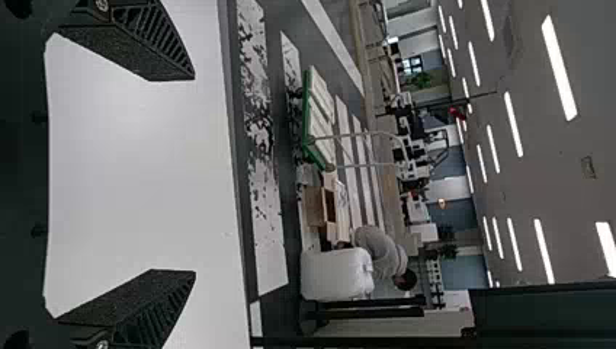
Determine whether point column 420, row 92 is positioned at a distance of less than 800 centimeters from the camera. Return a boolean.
false
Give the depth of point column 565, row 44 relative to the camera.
Somewhere near 351.5 centimeters.
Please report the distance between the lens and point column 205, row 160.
54.1 centimeters from the camera.
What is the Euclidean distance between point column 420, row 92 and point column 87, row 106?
About 1308.6 centimeters.
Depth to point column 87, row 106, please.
It's about 36.4 centimeters away.
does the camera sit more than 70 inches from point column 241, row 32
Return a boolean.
true
